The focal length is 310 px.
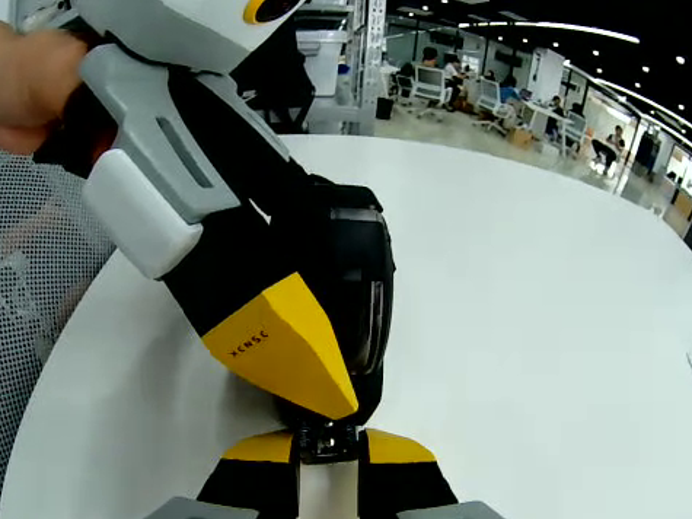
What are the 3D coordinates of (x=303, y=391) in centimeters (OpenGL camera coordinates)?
(-1.2, -3.7, -8.0)

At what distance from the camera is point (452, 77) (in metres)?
4.220

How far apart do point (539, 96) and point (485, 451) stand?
5906 millimetres

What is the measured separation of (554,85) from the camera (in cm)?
374.2

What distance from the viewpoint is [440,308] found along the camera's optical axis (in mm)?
194

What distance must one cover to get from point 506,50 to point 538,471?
6.239 m

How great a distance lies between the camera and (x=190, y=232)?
0.214 ft

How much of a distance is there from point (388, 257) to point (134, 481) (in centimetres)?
14.9

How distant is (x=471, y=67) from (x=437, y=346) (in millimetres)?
5864

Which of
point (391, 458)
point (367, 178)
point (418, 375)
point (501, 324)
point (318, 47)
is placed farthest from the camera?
point (318, 47)

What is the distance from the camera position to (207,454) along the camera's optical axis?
0.356 feet

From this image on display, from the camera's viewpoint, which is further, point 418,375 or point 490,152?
point 490,152

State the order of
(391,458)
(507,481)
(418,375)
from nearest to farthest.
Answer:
(391,458) < (507,481) < (418,375)

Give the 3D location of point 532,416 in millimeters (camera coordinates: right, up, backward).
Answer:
(106, -85, -134)

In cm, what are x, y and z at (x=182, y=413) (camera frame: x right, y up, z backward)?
(-7.9, -7.4, -12.2)

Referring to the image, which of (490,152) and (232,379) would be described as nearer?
(232,379)

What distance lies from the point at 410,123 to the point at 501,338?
3.988 meters

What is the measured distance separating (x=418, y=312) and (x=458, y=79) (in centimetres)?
531.4

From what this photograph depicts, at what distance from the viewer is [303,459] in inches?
4.19

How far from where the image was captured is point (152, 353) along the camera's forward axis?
0.478 feet

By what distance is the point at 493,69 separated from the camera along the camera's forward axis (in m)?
4.353

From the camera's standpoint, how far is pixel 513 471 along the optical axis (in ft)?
0.359

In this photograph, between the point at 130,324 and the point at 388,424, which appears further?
the point at 130,324
